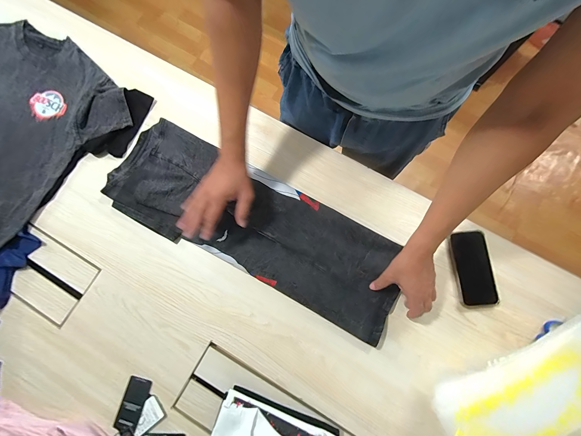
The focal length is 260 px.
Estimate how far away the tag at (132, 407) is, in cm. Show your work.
Opposite edges: (142, 377), (121, 433)
Actual size ~ 12.4 cm
Apparent size = sqrt((142 - 121)**2 + (433 - 377)**2) = 60 px
Distance from the camera = focal length * actual size / apparent size = 260 * 12.4 / 60 = 53.7 cm
